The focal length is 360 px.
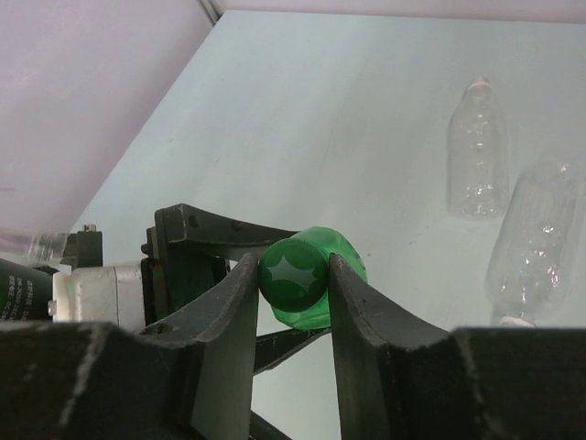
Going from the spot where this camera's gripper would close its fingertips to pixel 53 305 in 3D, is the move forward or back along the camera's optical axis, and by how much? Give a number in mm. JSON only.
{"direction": "back", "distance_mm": 19}

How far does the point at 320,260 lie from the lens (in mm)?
143

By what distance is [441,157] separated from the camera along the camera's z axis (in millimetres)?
515

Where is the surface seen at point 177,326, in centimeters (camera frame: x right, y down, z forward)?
(-2.6, 2.2, 7.7)

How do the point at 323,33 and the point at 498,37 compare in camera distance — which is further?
the point at 323,33

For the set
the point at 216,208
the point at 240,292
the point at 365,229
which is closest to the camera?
the point at 240,292

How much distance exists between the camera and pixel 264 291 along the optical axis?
142 mm

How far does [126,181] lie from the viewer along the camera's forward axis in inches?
28.87

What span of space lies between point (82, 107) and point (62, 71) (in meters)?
0.075

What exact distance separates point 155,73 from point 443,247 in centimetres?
75.1

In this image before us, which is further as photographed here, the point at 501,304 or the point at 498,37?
the point at 498,37

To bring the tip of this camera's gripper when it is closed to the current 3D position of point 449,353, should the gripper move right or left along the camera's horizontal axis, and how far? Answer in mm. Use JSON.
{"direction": "right", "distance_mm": 19}

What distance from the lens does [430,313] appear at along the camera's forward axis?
43.2 cm

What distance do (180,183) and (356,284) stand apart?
62.2 centimetres

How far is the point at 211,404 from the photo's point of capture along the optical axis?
6.9 centimetres

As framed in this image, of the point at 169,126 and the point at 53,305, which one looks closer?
the point at 53,305

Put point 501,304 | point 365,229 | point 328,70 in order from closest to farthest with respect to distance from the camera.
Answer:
point 501,304
point 365,229
point 328,70

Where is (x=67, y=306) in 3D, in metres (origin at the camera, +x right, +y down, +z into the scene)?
(-0.083, 0.031, 0.128)

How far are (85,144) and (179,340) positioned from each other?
0.836 m

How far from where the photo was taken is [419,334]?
0.230ft

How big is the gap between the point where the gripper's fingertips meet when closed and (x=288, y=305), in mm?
18

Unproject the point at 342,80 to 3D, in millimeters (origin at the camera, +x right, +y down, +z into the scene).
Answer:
(83, -257, 648)

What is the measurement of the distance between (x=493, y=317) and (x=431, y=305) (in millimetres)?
68

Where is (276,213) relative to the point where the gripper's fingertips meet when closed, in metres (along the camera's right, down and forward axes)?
(-0.032, -0.031, 0.423)

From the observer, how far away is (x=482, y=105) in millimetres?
515

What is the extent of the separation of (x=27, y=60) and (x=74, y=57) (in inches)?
3.29

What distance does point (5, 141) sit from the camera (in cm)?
63.8
